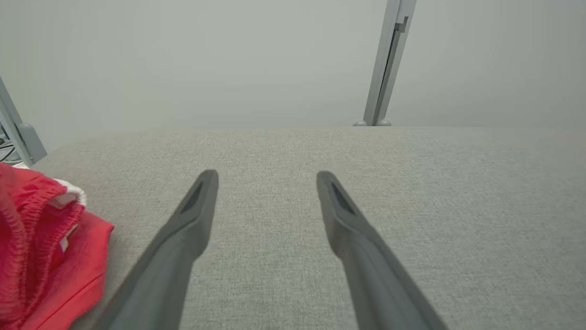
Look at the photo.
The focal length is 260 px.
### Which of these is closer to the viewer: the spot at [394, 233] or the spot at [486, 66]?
spot at [394, 233]

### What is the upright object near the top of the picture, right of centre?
A grey metal post

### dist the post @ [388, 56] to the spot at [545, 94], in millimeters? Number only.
478

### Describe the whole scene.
Two dark gripper fingers reach out over a flat, grey, fabric-like surface. A bunched-up piece of red and white cloth lies on the left, and metal posts stand at the far side in front of a plain pale wall.

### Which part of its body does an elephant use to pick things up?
An elephant uses its trunk to pick things up.

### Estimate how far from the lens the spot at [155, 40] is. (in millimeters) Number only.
570

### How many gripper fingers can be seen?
There are two gripper fingers.

